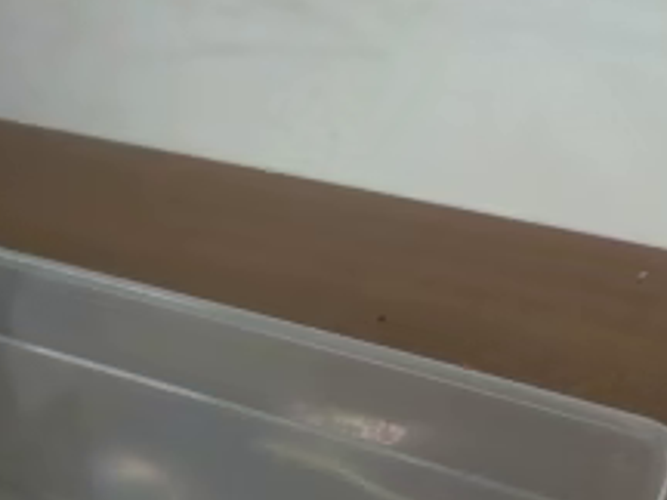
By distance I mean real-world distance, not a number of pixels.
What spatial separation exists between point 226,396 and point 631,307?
0.989 ft

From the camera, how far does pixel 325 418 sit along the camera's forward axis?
12.20 inches

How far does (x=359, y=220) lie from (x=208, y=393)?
342 mm

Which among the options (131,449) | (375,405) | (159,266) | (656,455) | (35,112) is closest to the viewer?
(656,455)

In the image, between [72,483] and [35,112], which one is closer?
[72,483]

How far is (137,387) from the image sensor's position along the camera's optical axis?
1.126 feet

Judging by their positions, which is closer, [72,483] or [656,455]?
[656,455]

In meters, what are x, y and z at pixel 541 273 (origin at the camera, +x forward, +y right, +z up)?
(0.587, 0.125, -0.014)

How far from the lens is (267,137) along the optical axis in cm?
73.2

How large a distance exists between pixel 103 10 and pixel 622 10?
14.79 inches

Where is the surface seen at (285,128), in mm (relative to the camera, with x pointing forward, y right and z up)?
(720, -31, 84)

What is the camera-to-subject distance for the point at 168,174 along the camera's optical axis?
73.3cm

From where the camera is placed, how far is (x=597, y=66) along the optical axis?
59.8 cm

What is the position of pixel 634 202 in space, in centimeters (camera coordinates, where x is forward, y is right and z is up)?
(61.8, 19.0, 3.0)

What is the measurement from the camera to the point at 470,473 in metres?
0.291

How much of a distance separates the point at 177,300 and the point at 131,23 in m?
0.469

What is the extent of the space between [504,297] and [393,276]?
0.220 ft

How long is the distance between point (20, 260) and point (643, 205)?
1.323 feet

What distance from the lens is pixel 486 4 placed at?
61.7 cm

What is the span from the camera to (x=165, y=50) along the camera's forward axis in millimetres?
744

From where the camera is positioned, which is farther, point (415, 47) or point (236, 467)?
point (415, 47)

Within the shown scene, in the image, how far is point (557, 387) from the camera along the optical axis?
18.58 inches

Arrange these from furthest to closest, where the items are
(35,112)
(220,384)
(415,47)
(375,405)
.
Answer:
(35,112) > (415,47) > (220,384) > (375,405)
